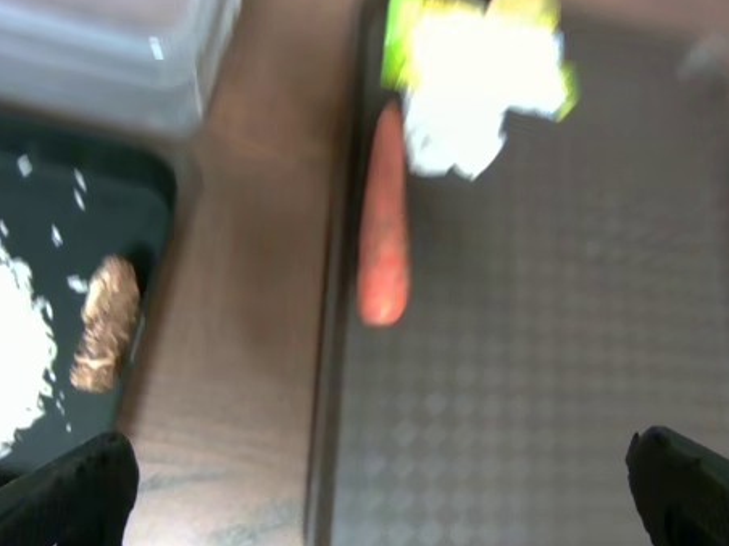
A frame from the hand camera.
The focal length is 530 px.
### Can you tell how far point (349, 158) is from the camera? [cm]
32.4 cm

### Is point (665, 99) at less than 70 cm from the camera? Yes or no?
yes

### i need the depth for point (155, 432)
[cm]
27.4 cm

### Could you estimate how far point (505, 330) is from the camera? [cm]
32.3 cm

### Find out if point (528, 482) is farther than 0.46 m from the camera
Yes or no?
no

